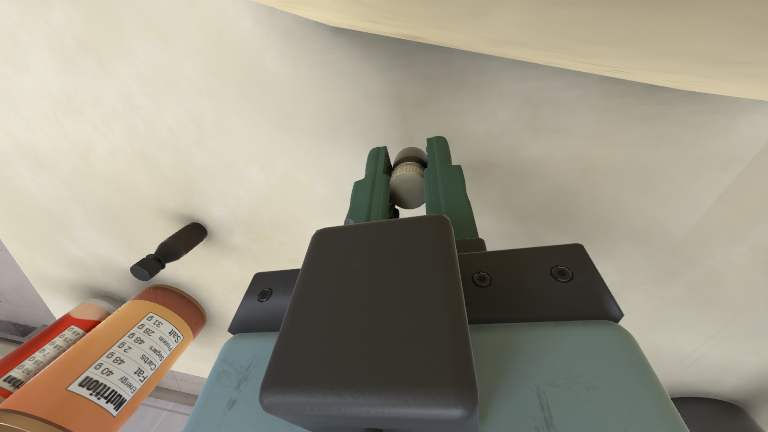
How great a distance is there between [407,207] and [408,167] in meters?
0.02

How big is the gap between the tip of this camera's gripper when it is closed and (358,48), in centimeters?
10.1

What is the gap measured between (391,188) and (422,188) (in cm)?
1.4

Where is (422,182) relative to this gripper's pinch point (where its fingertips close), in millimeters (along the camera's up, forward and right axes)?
(-15, -31, 2)

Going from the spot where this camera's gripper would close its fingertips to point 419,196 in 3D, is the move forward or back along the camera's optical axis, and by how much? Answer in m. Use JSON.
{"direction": "back", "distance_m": 0.027}

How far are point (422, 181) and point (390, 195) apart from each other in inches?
0.66

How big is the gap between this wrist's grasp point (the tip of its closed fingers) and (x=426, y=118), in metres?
0.07

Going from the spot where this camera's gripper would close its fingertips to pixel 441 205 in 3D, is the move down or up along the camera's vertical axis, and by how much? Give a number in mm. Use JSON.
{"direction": "down", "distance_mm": 26}

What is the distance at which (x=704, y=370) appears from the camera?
302mm

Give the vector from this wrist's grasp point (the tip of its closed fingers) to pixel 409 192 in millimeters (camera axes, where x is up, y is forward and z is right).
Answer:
(-19, -28, -3)

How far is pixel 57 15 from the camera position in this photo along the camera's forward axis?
0.21m

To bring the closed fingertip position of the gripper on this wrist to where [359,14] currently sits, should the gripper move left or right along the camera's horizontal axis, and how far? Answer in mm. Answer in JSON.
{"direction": "left", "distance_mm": 23}

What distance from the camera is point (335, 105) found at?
212 millimetres

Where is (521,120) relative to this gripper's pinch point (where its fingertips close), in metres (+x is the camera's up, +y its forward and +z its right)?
(0.041, 0.046, 0.087)

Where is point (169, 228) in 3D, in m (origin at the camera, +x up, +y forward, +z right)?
(-0.014, 0.299, -0.238)

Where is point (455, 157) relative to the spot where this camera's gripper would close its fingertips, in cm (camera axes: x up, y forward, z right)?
(1.7, 6.6, 4.3)

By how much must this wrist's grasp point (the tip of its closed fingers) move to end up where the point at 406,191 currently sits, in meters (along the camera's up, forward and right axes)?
(-0.019, -0.028, -0.005)

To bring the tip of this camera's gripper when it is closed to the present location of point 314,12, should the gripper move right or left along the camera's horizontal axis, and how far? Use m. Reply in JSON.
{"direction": "left", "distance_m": 0.042}

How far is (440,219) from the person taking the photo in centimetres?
5.4

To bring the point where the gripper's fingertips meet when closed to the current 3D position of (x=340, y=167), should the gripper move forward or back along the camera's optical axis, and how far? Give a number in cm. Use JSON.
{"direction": "forward", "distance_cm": 8.3}
